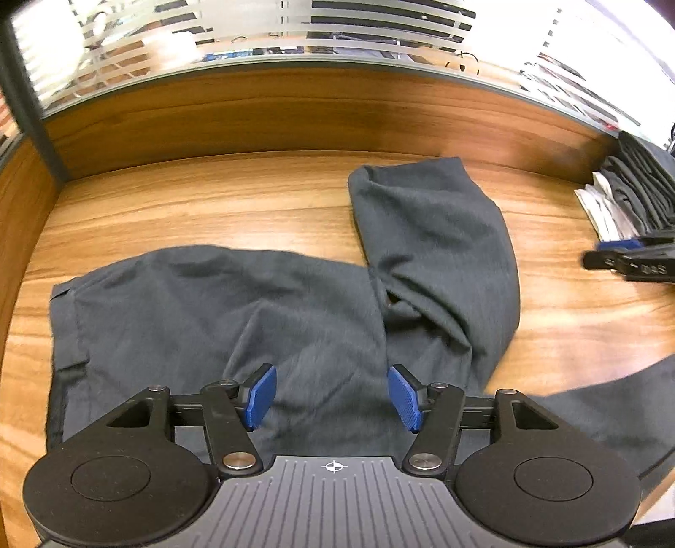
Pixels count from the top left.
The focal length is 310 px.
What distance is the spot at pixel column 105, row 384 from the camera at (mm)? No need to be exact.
205

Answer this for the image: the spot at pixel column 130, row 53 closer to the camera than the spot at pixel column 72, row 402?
nope

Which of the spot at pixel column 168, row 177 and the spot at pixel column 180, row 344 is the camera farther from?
spot at pixel column 168, row 177

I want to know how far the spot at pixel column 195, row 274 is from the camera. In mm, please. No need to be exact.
255

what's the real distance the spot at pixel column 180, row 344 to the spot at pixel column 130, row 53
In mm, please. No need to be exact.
326

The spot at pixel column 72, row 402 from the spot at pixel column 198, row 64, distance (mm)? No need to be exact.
359

